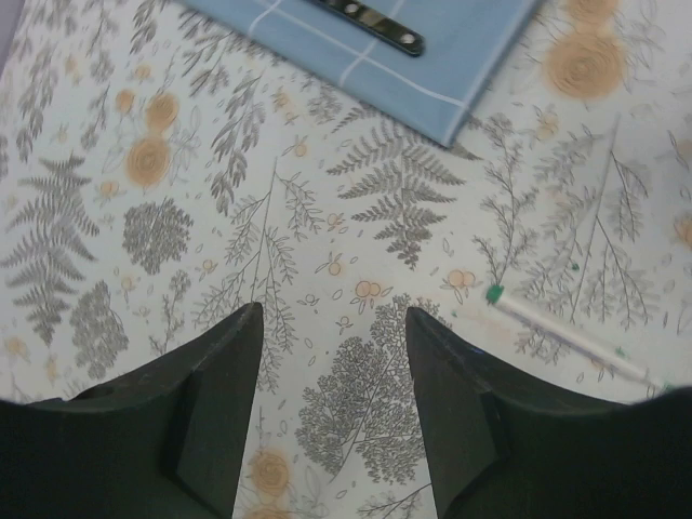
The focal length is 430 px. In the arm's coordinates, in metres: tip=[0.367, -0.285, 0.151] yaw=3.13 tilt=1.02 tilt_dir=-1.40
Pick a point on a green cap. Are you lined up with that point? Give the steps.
Green cap: at (495, 291)
Spot straight below the gripper: (391, 314)
Error right in the image ≈ 0.064 m
Error up in the image ≈ 0.015 m
Image right, in the arm's axes = (cos(yaw), sin(yaw)) = (cos(3.13), sin(3.13)) = (-1.000, 0.012)
Image up, in the arm's axes = (-sin(yaw), cos(yaw)) = (-0.012, -1.000)
Move = error right × image right + error up × image up = 0.064 × (-1.000, 0.012) + 0.015 × (-0.012, -1.000) = (-0.064, -0.014) m
Target = tip + move = (0.367, -0.285) + (-0.064, -0.014) = (0.303, -0.299) m
Distance to move = √((-0.064)² + (-0.014)²) = 0.066 m
Lined up (within 0.02 m)? 0.066 ≥ 0.02, so no
